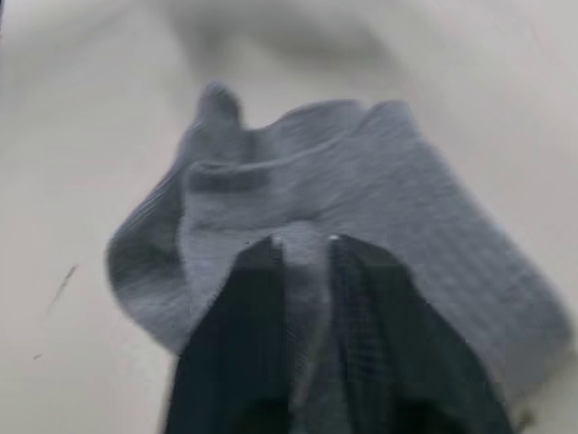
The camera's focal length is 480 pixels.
(1) Distance of the spot at pixel x=338, y=57 from the lens (inches)?
Solution: Somewhere near 9 inches.
(2) The spot at pixel x=338, y=57 is how far from the folded grey socks at x=367, y=216 (inches)?
Solution: Roughly 5 inches.
(3) From the spot at pixel x=496, y=255, how far is the spot at pixel x=117, y=52 (inches)?
Solution: It comes to 9 inches.
(4) Tell me: the spot at pixel x=566, y=408 or the spot at pixel x=117, y=52, which is nearer the camera?
Solution: The spot at pixel x=566, y=408 is nearer.
(5) Find the depth of the folded grey socks at x=367, y=216. Answer in inches.
Solution: I'd estimate 5 inches.
(6) Estimate, in the real 3D scene, the distance from the spot at pixel x=380, y=281 to the spot at pixel x=566, y=408. Answer in inches.
Solution: Best guess: 3 inches.
(7) Let me know the depth of the spot at pixel x=217, y=163. Answer in inches.
Solution: The spot at pixel x=217, y=163 sits about 5 inches away.
(8) Estimate the camera's range to the spot at pixel x=168, y=305. Answer in inches.
Solution: Looks like 5 inches.
